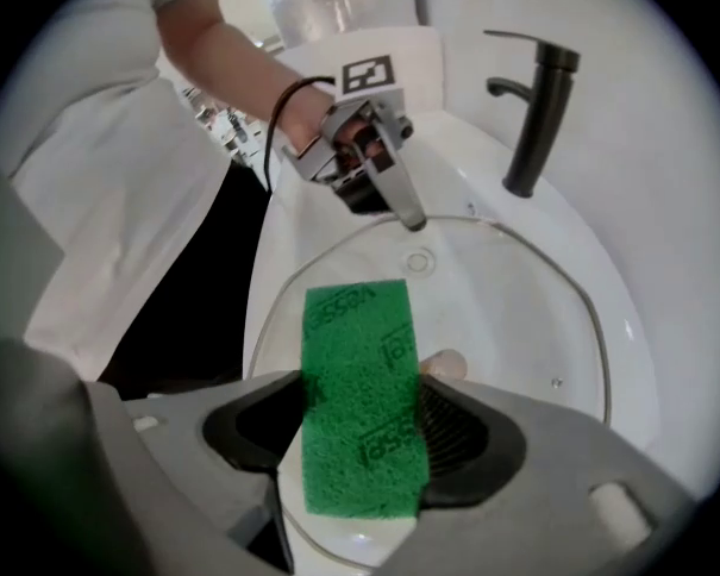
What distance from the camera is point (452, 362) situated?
14.0cm

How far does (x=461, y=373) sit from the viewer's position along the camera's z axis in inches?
5.20

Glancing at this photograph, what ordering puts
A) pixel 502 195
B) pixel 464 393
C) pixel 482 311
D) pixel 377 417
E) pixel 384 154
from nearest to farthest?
pixel 464 393 < pixel 377 417 < pixel 384 154 < pixel 502 195 < pixel 482 311

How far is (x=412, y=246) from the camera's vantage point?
1.023 ft

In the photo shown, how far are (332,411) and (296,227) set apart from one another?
10.03 inches

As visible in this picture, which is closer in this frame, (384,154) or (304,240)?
(384,154)

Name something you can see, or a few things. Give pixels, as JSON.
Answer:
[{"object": "faucet", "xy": [532, 111]}]

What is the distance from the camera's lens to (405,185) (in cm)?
12.9

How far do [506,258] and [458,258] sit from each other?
9.9 cm

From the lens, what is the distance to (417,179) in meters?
0.334

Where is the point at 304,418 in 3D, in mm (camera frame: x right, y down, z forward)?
(-29, 69, 81)

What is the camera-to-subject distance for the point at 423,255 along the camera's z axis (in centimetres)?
30.0

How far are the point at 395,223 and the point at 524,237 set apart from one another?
233 millimetres

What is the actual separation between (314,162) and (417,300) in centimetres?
23.1

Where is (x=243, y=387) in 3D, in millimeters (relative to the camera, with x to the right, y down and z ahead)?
(-47, 40, 60)

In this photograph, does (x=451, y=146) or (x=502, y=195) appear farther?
(x=451, y=146)

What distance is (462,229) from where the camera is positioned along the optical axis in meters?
0.246

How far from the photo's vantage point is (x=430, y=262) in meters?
0.293
